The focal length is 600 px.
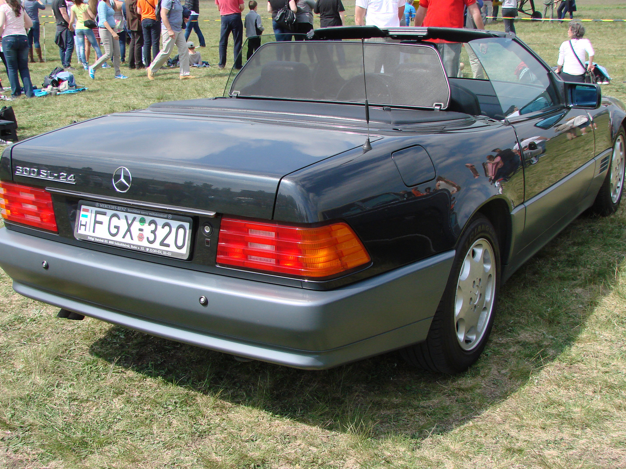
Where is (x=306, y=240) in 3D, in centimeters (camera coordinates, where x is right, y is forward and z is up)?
(-2, 185, -2)

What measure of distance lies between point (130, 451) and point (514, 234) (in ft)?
6.17

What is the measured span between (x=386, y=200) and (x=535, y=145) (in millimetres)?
1305

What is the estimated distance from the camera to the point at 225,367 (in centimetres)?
264

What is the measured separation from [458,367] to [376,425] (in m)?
0.48

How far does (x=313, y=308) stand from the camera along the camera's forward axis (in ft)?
6.03

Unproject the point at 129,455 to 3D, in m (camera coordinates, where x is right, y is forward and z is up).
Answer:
(-0.64, 2.08, -0.77)

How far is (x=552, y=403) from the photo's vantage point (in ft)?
7.67

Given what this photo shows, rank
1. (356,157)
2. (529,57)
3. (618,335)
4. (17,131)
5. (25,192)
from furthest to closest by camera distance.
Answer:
(17,131) > (529,57) > (618,335) > (25,192) > (356,157)

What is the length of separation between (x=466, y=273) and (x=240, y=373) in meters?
1.06

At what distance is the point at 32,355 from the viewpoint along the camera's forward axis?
9.02 feet

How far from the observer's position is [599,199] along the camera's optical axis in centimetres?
434

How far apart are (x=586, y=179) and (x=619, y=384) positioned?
5.33ft

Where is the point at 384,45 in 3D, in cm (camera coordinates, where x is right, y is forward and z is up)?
(35, 296, 94)

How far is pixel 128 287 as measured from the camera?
2.10 m

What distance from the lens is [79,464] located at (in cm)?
203

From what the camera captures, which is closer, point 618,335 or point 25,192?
point 25,192

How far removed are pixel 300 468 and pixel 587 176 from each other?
267cm

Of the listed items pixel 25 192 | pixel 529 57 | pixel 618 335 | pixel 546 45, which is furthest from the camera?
pixel 546 45

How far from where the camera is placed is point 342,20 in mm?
11645

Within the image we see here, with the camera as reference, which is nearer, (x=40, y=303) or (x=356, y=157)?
(x=356, y=157)

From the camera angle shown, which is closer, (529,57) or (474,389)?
(474,389)

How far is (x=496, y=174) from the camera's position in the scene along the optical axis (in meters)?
2.56
